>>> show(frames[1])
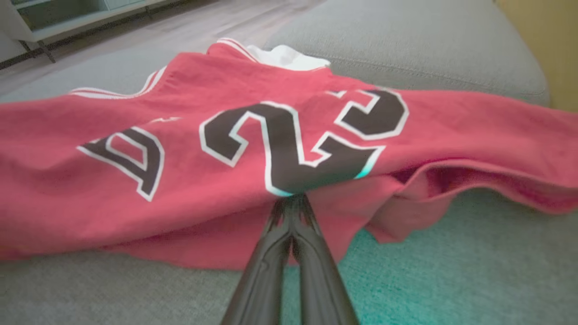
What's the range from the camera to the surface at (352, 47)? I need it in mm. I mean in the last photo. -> approximately 411 millimeters
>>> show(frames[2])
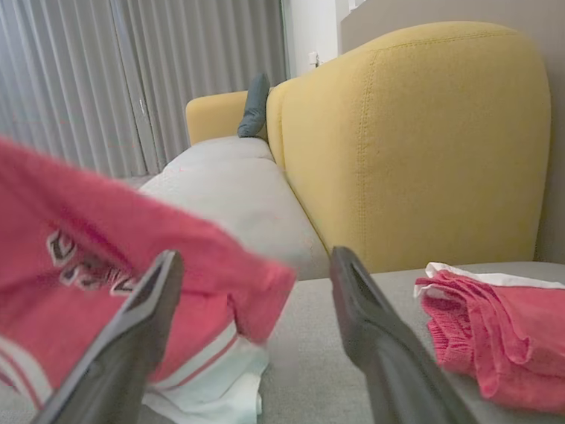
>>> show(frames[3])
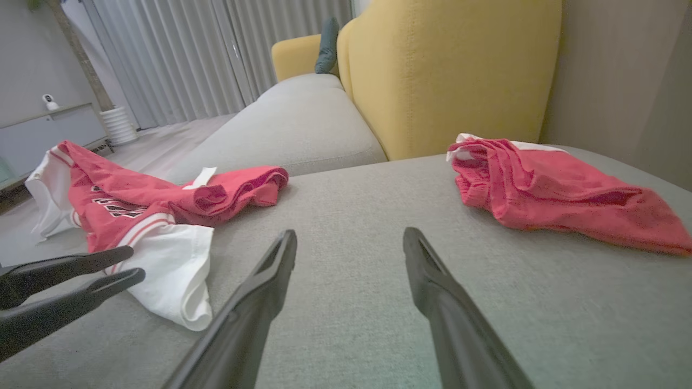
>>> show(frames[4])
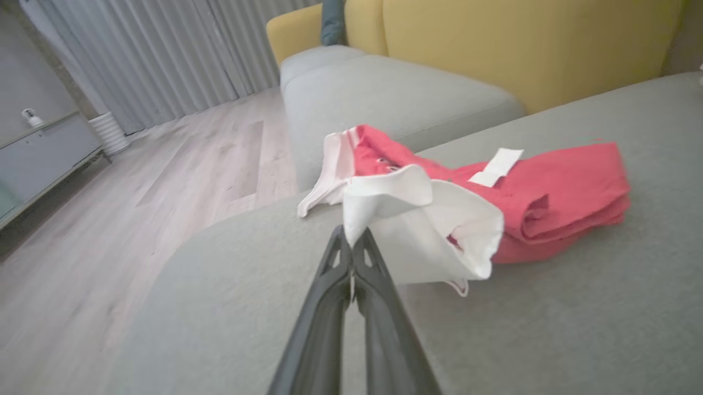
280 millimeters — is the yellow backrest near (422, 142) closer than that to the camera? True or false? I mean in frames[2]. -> false
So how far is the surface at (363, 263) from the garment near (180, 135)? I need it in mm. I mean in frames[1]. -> approximately 108 millimeters
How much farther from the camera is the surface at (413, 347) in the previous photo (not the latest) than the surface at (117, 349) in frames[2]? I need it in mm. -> 93 millimeters
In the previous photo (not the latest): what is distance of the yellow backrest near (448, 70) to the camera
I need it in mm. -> approximately 470 millimeters
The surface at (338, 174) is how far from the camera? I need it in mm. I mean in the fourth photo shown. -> approximately 354 millimeters
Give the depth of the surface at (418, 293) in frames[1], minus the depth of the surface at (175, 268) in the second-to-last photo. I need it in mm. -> -122 millimeters
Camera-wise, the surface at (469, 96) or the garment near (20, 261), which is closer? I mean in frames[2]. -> the garment near (20, 261)
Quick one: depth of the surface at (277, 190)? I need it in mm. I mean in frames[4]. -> approximately 1231 millimeters
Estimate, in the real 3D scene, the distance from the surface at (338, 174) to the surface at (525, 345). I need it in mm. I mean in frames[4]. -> approximately 263 millimeters
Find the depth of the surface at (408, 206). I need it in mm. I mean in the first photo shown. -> approximately 99 millimeters
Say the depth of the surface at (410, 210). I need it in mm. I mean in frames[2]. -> approximately 569 millimeters
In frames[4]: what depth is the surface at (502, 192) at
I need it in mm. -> approximately 218 millimeters
